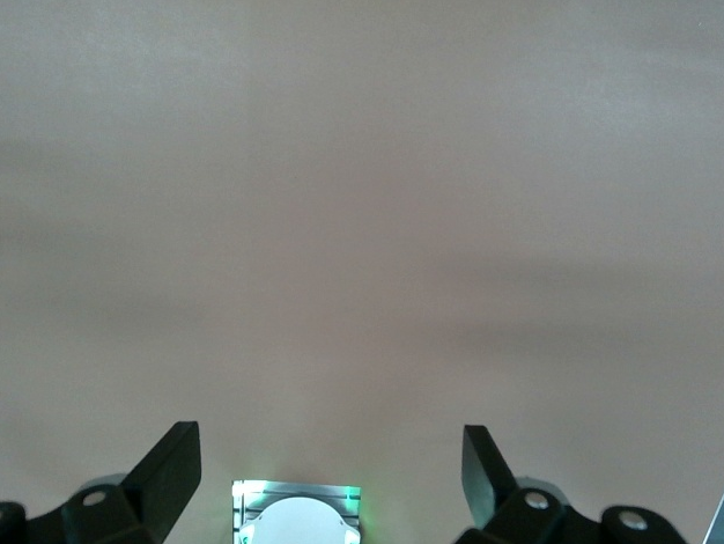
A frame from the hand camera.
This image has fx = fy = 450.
[request] Please give distance of the surface at 8,145 from the surface at 443,64.
A. 52.2 centimetres B. 527.5 centimetres C. 243.9 centimetres D. 112.8 centimetres
[reply] A
[request] How far is the surface at 363,92 from where the picture was taken?
A. 30.5 centimetres B. 89.0 centimetres C. 52.1 centimetres
[reply] C
[request] Estimate the distance between the camera and the surface at 8,145.
A. 11.7 centimetres B. 19.4 centimetres C. 32.0 centimetres D. 53.0 centimetres
[reply] D
[request] Is the surface at 89,307 more distant from the camera than 90 centimetres?
A. No B. Yes
[reply] A
[request] Can you estimate how far the surface at 119,163 is from the surface at 599,70?
A. 58.1 centimetres B. 30.9 centimetres
[reply] A
[request] At what distance from the camera does the surface at 443,64 appear?
A. 51.4 centimetres B. 25.0 centimetres
[reply] A
[request] Estimate the camera's range to the surface at 119,163.
A. 76.1 centimetres B. 38.1 centimetres C. 107.5 centimetres D. 53.9 centimetres
[reply] D
